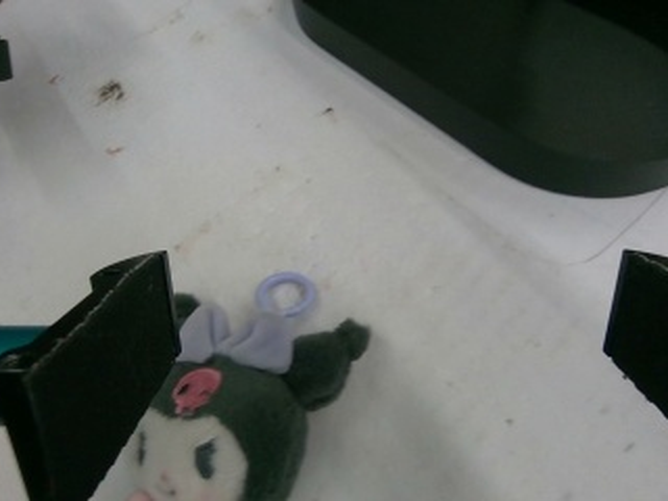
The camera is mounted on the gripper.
What's the camera depth reading for the plush located at (236,418)? Answer in inches. Format: JSON
Answer: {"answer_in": 6}
Is the spot at (172,211) more remote from the camera than the spot at (347,395)? Format: JSON
Answer: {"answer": true}
Given the spot at (527,401) and the spot at (209,80), return the one closer to the camera. Format: JSON
Answer: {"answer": "spot at (527,401)"}
What is the distance between the plush located at (236,418) and the spot at (209,80), measured point to point? Answer in inches. Format: JSON
Answer: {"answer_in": 9}
which of the spot at (629,326) and the spot at (662,103) does the camera see from farther away
Format: JSON
Answer: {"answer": "spot at (662,103)"}
Length of the straight line joining the spot at (172,211) and the spot at (662,103)? Answer in inches. Format: JSON
Answer: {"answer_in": 11}
From the camera, how far is the spot at (358,299)? Answer in inches. Format: JSON
Answer: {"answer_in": 8}
